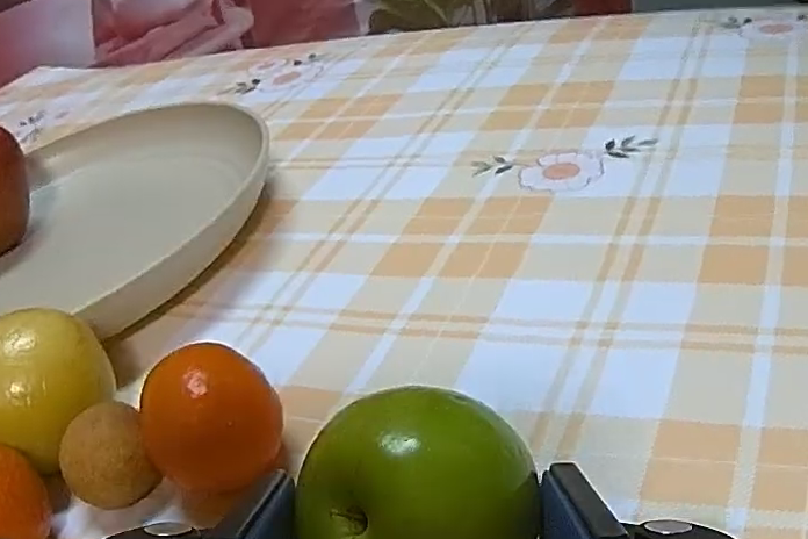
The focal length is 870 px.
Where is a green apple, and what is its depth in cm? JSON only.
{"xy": [419, 511], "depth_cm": 12.3}
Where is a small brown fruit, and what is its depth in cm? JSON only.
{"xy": [102, 455], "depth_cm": 20.4}
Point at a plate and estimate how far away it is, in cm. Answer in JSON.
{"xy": [112, 221], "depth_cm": 35.4}
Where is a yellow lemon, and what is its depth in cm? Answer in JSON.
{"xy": [36, 389], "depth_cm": 21.4}
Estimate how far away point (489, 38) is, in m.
0.459
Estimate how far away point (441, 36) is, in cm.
48.5
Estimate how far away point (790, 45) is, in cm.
36.1
